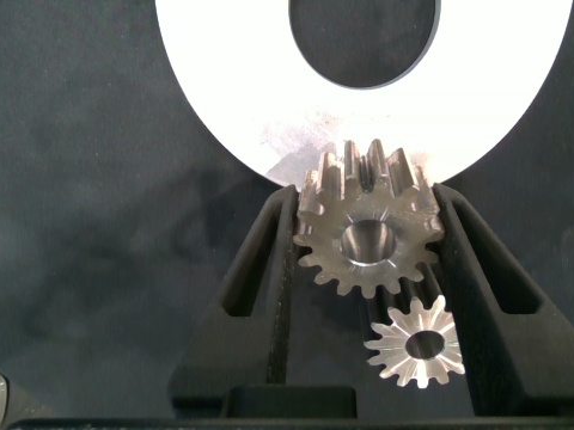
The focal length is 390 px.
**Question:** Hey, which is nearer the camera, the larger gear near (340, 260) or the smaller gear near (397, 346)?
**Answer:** larger gear

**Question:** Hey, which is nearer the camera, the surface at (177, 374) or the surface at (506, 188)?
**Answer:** surface at (177, 374)

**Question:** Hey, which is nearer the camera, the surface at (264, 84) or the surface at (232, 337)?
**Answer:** surface at (232, 337)

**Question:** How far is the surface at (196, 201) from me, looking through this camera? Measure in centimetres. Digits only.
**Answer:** 16.7

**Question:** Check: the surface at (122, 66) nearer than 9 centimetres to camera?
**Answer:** No.

